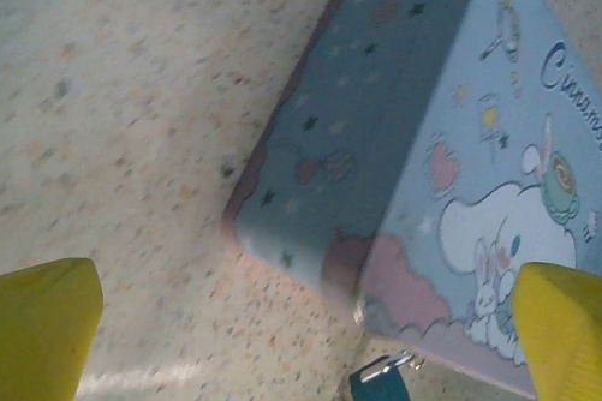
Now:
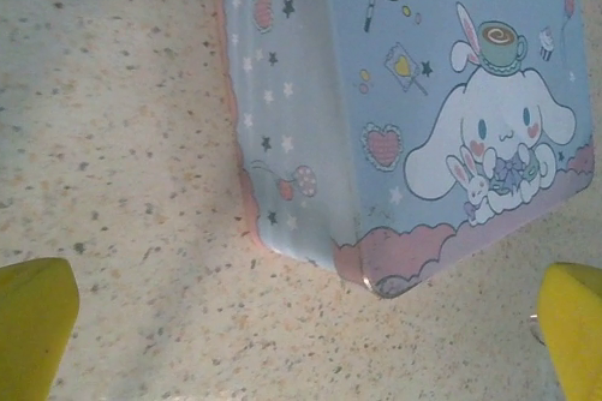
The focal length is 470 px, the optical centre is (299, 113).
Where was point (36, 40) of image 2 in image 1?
out of view
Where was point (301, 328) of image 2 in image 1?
out of view
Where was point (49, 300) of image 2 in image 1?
on the gripper
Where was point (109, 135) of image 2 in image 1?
out of view
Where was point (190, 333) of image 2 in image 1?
out of view
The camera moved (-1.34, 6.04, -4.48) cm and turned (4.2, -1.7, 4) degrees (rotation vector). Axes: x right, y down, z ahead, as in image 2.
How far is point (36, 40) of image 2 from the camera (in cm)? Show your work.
In image 1: out of view, so can't triangulate
Estimated depth ≈ 15.9 cm
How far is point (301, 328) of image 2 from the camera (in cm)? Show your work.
In image 1: out of view, so can't triangulate
Estimated depth ≈ 21.9 cm
